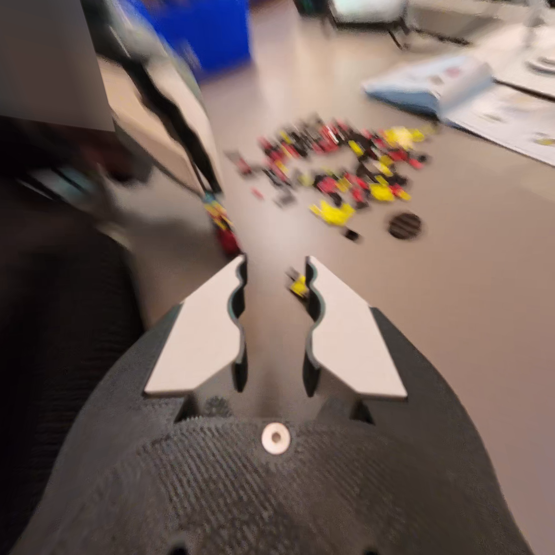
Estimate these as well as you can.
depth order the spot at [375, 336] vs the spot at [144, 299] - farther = The spot at [144, 299].
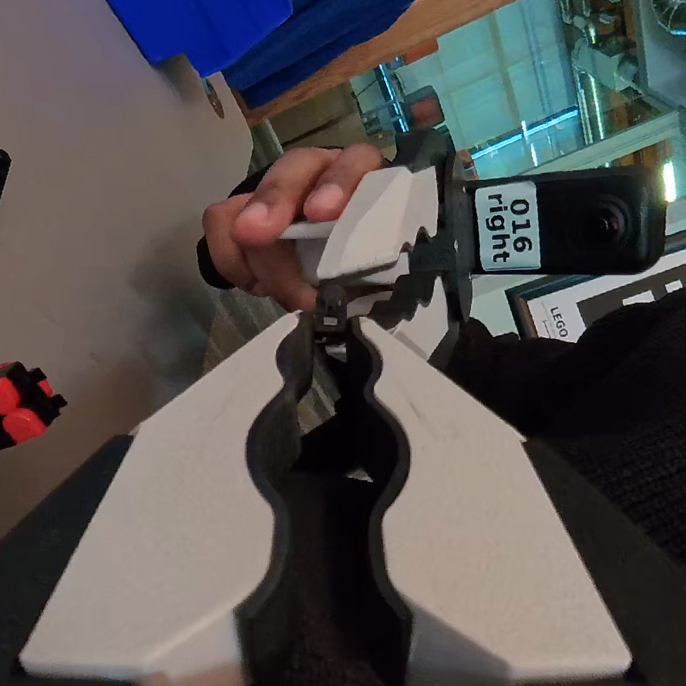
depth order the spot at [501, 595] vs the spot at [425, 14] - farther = The spot at [425, 14].
